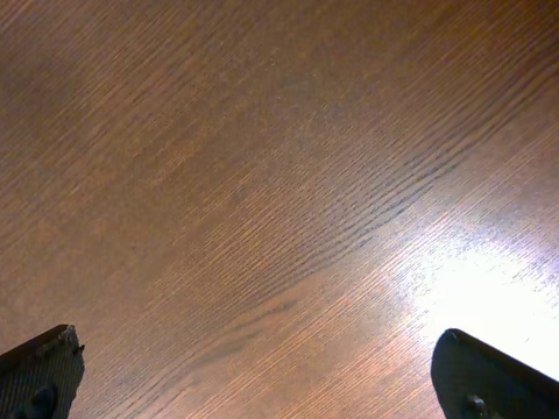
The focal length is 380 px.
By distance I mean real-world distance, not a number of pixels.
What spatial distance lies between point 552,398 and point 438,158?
9.54 inches

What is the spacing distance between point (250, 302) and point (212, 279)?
3.4 centimetres

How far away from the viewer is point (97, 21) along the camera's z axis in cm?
24.1

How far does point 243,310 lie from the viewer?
0.943ft

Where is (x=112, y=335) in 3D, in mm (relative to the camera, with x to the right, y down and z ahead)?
(-127, 96, 279)

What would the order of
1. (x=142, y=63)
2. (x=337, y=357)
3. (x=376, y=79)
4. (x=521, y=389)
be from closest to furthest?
1. (x=521, y=389)
2. (x=142, y=63)
3. (x=376, y=79)
4. (x=337, y=357)

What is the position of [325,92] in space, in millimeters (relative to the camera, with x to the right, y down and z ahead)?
(32, -82, 267)

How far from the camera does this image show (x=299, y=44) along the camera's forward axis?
0.259 metres

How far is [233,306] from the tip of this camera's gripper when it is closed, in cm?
19.7

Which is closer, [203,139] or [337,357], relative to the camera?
[203,139]

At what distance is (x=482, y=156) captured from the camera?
0.944ft

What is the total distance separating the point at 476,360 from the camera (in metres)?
0.080

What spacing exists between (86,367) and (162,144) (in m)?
0.181

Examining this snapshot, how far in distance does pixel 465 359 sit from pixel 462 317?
0.254m

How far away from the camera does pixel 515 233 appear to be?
0.301 metres

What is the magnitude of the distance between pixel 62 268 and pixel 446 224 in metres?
0.288

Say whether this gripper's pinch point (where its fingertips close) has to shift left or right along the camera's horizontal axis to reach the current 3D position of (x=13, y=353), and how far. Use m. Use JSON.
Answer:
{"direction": "left", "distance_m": 0.047}

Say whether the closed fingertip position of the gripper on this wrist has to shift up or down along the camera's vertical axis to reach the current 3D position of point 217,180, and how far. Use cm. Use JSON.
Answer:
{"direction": "up", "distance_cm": 5.5}

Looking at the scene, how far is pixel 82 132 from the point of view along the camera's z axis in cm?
25.2

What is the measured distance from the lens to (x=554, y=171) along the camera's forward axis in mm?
296

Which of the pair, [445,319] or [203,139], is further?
[445,319]

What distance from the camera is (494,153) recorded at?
0.946 feet

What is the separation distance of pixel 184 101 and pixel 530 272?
296mm

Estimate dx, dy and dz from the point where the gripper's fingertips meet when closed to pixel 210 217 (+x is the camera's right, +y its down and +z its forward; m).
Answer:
(-0.045, -0.029, 0.177)

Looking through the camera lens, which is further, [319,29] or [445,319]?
[445,319]

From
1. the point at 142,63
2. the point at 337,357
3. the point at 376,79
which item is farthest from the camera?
the point at 337,357

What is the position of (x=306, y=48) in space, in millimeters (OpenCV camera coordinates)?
(18, -111, 260)
